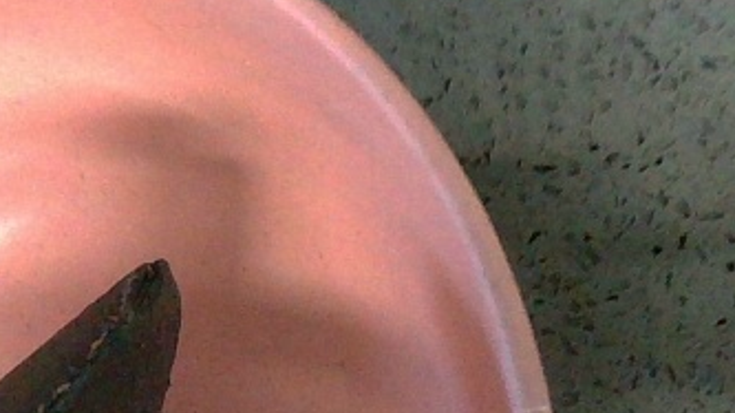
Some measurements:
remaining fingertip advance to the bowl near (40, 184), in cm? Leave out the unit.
3.9

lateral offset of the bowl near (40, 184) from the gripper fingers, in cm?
left by 7.2

